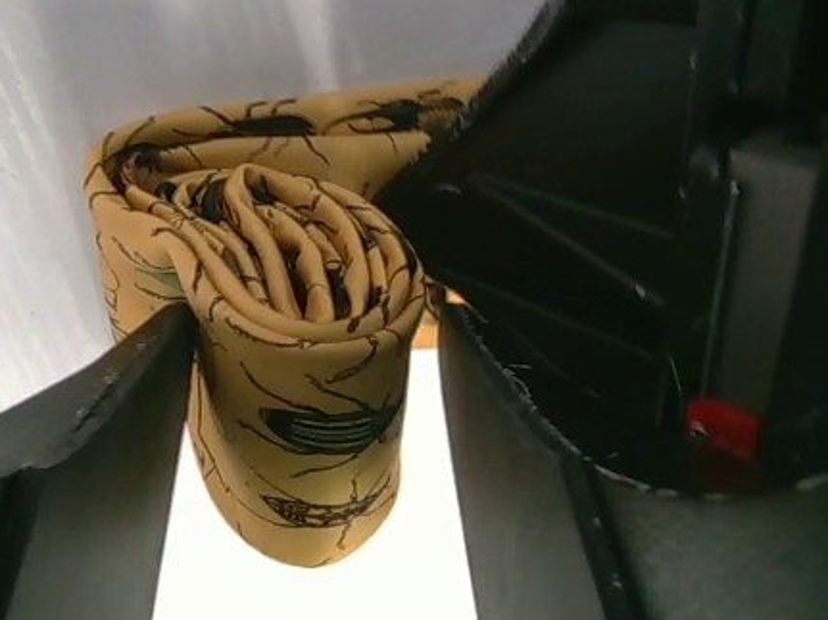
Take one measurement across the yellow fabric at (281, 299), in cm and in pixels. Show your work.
Physical span ≈ 6.1 cm
Opposite edges: (101, 263), (415, 327)
Span in pixels = √((415 − 101)² + (327 − 263)²) = 320 px
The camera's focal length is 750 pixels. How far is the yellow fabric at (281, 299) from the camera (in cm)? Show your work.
Depth = focal length × physical span / span in pixels = 750 × 6.1 / 320 = 14.3 cm
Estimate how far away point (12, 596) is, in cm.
6.5
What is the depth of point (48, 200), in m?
0.162
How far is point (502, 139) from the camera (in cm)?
12.0
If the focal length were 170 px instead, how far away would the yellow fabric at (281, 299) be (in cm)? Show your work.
Depth = focal length × physical span / span in pixels = 170 × 6.1 / 320 = 3.2 cm
